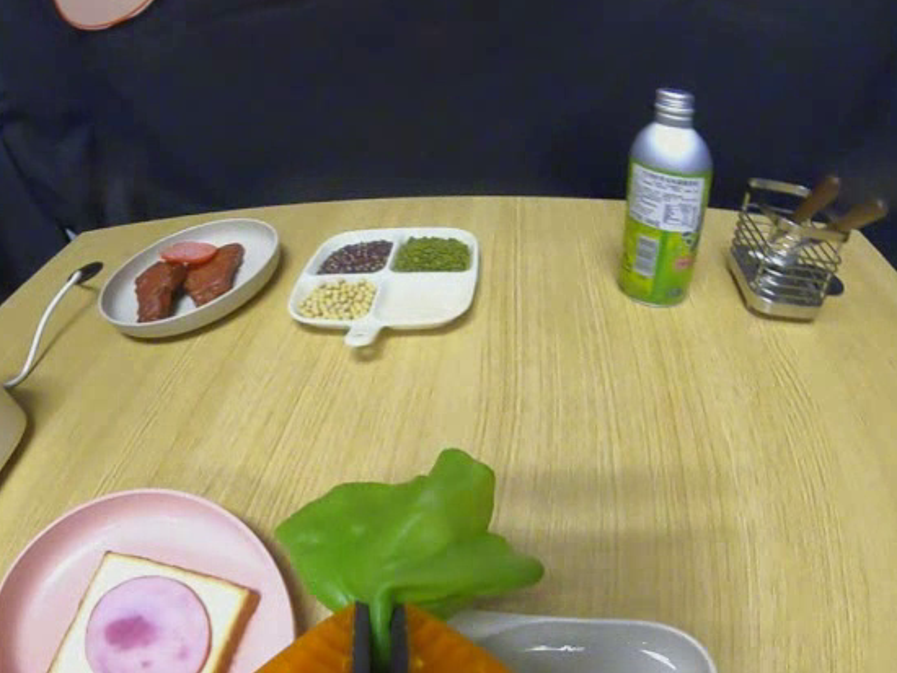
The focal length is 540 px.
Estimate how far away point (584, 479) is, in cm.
28.6
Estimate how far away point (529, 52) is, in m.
0.482
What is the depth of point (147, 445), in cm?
36.8
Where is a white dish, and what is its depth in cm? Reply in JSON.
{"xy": [248, 232], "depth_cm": 56.9}
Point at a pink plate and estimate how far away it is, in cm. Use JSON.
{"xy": [162, 525], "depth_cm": 28.9}
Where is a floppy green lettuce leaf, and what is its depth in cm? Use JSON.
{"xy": [387, 541], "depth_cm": 15.8}
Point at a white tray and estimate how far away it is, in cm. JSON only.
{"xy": [423, 297], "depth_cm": 42.1}
